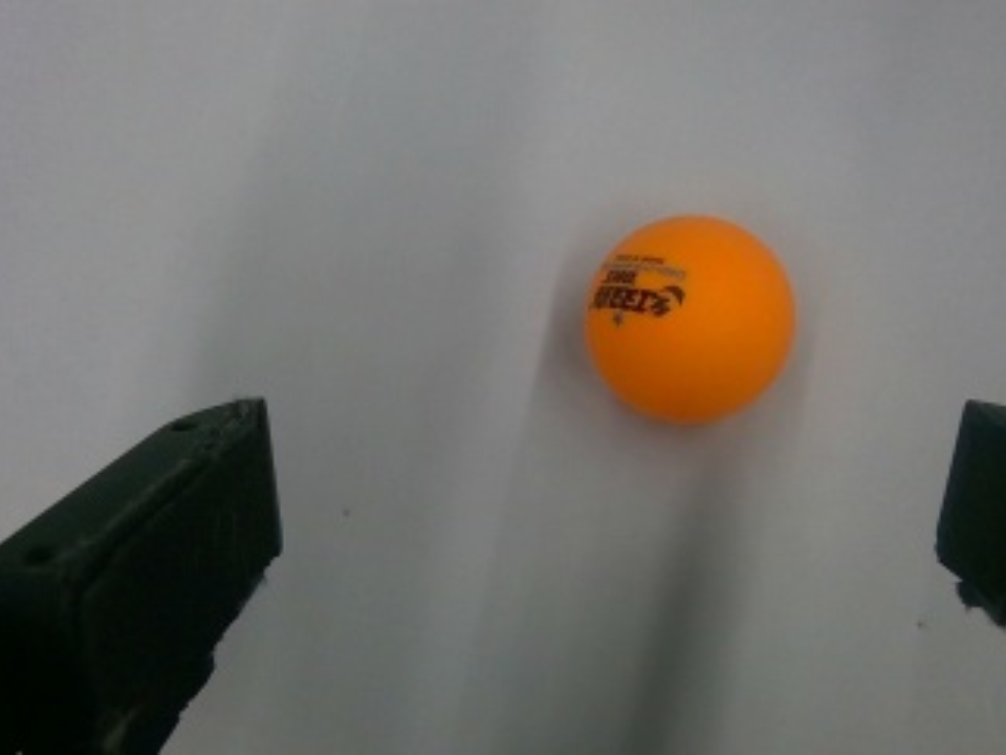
Prompt: Estimate the ball at (690, 319)'s real width, not how big it looks in the image. Use a full sentence.
Response: A gripper closing on the ball at (690, 319) needs an opening of about 0.04 m.

Prompt: Could you estimate how far the ball at (690, 319) is from the camera? Use a full sentence.
Response: Measured from the camera, the ball at (690, 319) is 0.12 m away.

